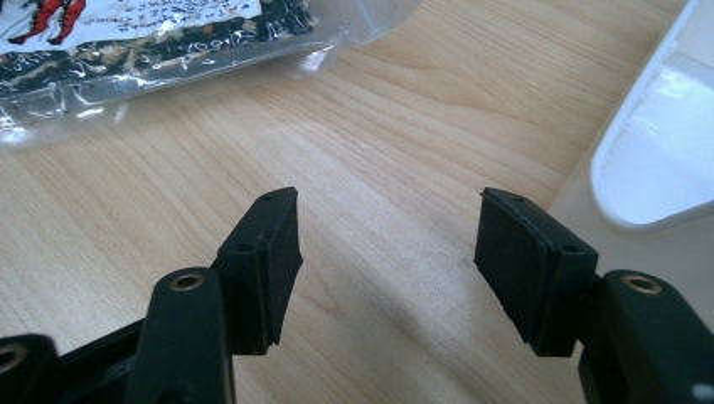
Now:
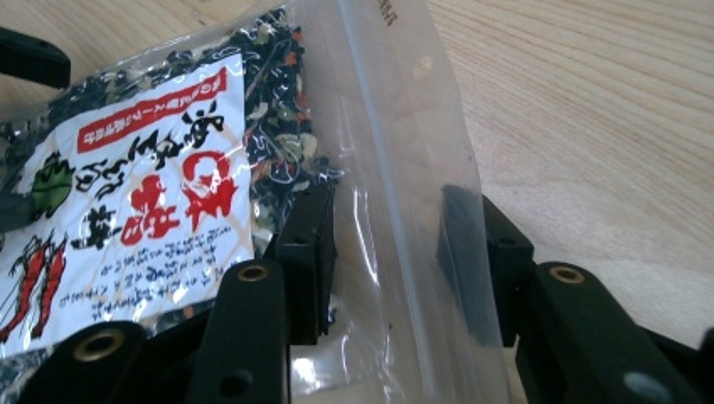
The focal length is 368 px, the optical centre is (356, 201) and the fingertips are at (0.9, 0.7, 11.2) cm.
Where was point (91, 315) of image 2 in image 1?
[118, 30]
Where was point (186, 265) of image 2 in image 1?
[203, 8]
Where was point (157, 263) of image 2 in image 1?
[180, 5]
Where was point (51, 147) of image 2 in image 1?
out of view
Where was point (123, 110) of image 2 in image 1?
out of view
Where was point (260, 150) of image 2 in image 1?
out of view
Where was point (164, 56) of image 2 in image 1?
out of view
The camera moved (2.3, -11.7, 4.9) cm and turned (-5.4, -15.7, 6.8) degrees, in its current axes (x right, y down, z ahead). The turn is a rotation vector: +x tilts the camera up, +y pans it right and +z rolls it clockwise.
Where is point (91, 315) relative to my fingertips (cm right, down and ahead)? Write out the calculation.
In image 1: (118, 30)
Lens distortion: small
Corrected for the turn = (118, 30) rotated by (5.4, 15.7, -6.8) degrees = (217, 33)
Disparity in y = 33 - 315 = -282 px
Pixels from centre = 33 - 201 = -168 px
Depth = (focal length * move down - pixels from centre * move ahead) / disparity = (368 * (-11.7) - (-168) * 4.9) / (-282) = (-4305.6 - (-823.2)) / (-282) = -3482.4 / (-282) = 12.3 cm
Right of the camera = (x - centre x) * depth / focal length = (91 - 356) * 12.3 / 368 = -8.9 cm
Down from the camera = (y - centre y) * depth / focal length = (315 - 201) * 12.3 / 368 = 3.8 cm
Offset = (right, down, depth) - fingertips = (-8.9, 3.8, 12.3) - (0.9, 0.7, 11.2) = (-9.8, 3.1, 1.1) cm
Between the fingers? no
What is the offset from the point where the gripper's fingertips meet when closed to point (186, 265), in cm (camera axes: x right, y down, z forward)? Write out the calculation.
In image 1: (203, 8)
Lens distortion: small
Corrected for the turn = (203, 8) rotated by (5.4, 15.7, -6.8) degrees = (284, -7)
Disparity in y = -7 - 265 = -272 px
Pixels from centre = -7 - 201 = -208 px
Depth = (focal length * move down - pixels from centre * move ahead) / disparity = (368 * (-11.7) - (-208) * 4.9) / (-272) = (-4305.6 - (-1019.2)) / (-272) = -3286.4 / (-272) = 12.1 cm
Right of the camera = (x - centre x) * depth / focal length = (186 - 356) * 12.1 / 368 = -5.6 cm
Down from the camera = (y - centre y) * depth / focal length = (265 - 201) * 12.1 / 368 = 2.1 cm
Offset = (right, down, depth) - fingertips = (-5.6, 2.1, 12.1) - (0.9, 0.7, 11.2) = (-6.5, 1.4, 0.9) cm
Between the fingers? no
